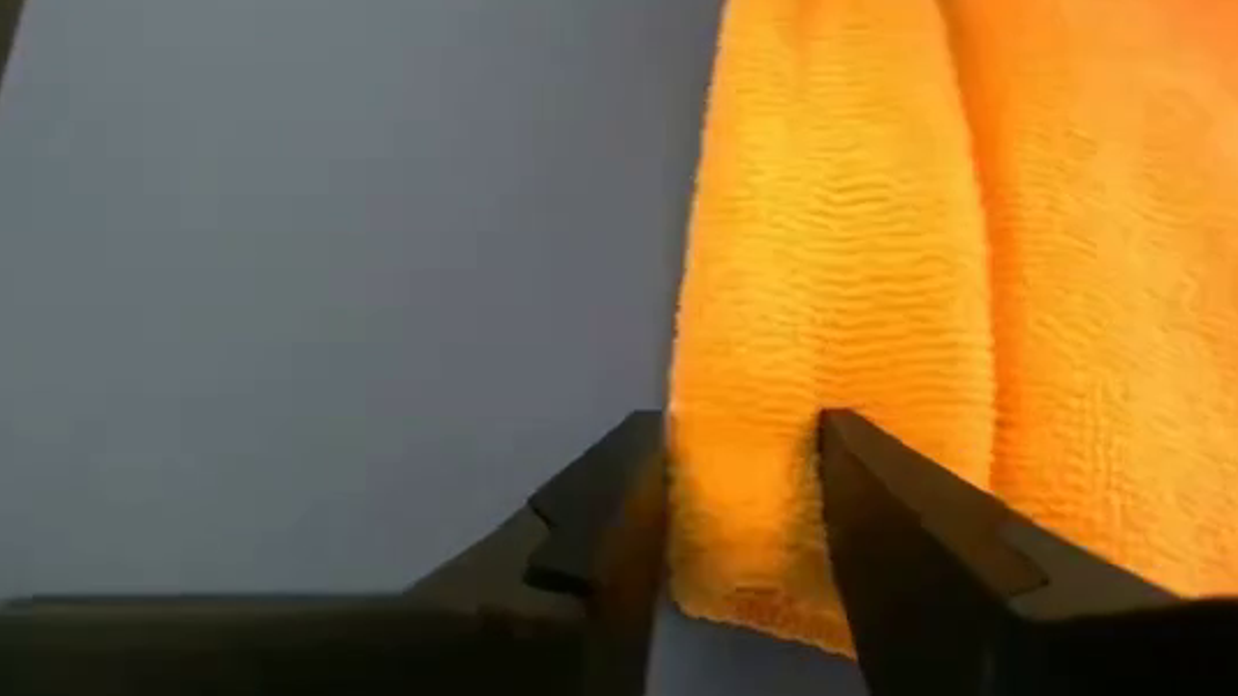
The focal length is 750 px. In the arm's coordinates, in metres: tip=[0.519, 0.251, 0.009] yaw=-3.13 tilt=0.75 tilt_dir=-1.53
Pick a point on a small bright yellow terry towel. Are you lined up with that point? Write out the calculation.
Small bright yellow terry towel: pixel (1044, 241)
Going straight down, the gripper lands at: (740, 445)
Error right in the picture ~ 0.047 m
Error up in the picture ~ 0.030 m
Picture right, in the arm's axes = (cos(yaw), sin(yaw)) = (cos(-3.13), sin(-3.13)) = (-1.000, -0.012)
Picture up, in the arm's axes = (-sin(yaw), cos(yaw)) = (0.012, -1.000)
Move = error right * picture right + error up * picture up = 0.047 * (-1.000, -0.012) + 0.030 * (0.012, -1.000) = (-0.047, -0.031) m
Target = tip + move = (0.519, 0.251) + (-0.047, -0.031) = (0.472, 0.220) m
Distance to move = sqrt((-0.047)**2 + (-0.031)**2) = 0.056 m
Lined up (within 0.02 m)? 0.056 >= 0.02, so no
